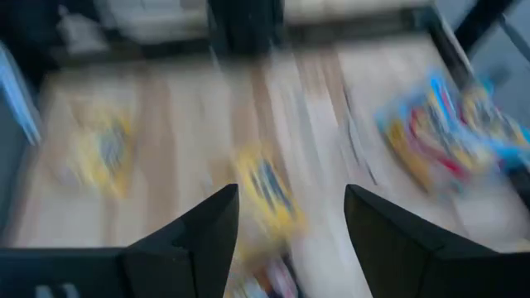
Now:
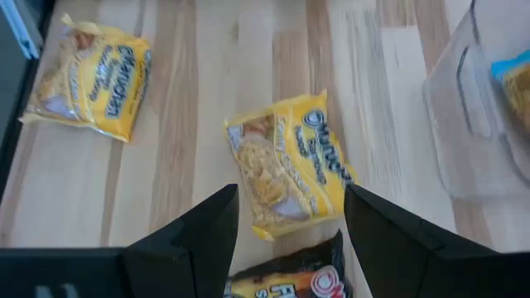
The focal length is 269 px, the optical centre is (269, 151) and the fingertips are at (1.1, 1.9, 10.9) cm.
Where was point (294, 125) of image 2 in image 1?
[251, 173]
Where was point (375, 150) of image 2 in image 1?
[310, 187]
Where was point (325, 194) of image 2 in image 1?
[277, 221]
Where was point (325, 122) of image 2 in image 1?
[273, 170]
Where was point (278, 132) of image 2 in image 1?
[241, 179]
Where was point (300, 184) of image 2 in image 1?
[259, 215]
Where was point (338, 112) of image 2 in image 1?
[282, 162]
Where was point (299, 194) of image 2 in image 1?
[259, 222]
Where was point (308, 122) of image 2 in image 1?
[261, 171]
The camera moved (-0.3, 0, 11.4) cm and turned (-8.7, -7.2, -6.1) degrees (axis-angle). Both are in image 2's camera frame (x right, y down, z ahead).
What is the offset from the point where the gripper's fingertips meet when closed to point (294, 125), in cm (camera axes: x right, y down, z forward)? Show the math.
Same point in image 1: (251, 173)
Lens distortion: small
With the camera's turn undone = (251, 173) rotated by (8.7, 7.2, 6.1) degrees = (285, 132)
Parallax in x = 285 - 294 = -9 px, too small to triangulate
Depth by eye: about 26.2 cm
Right of the camera = (x - centre x) * depth / focal length = (294 - 269) * 26.2 / 269 = 2.4 cm
Down from the camera = (y - centre y) * depth / focal length = (125 - 151) * 26.2 / 269 = -2.5 cm
From the fingertips = (right, down, depth) - fingertips = (2.4, -2.5, 26.2) - (1.1, 1.9, 10.9) = (1.3, -4.4, 15.3) cm
Is that point where the fingertips would close? no
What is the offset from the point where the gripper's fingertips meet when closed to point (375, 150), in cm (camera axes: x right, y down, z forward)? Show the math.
Same point in image 1: (310, 187)
Lens distortion: small
With the camera's turn undone = (310, 187) rotated by (8.7, 7.2, 6.1) degrees = (343, 152)
Parallax in x = 343 - 375 = -32 px
Pixels from centre = 343 - 269 = 74 px
Depth = (focal length * move right - pixels from centre * move ahead) / parallax = (269 * (-0.3) - 74 * 11.4) / (-32) = (-80.7 - 843.6) / (-32) = -924.3 / (-32) = 28.9 cm
Right of the camera = (x - centre x) * depth / focal length = (375 - 269) * 28.9 / 269 = 11.4 cm
Down from the camera = (y - centre y) * depth / focal length = (150 - 151) * 28.9 / 269 = -0.1 cm
From the fingertips = (right, down, depth) - fingertips = (11.4, -0.1, 28.9) - (1.1, 1.9, 10.9) = (10.3, -2.0, 18.0) cm
Is that point where the fingertips would close? no
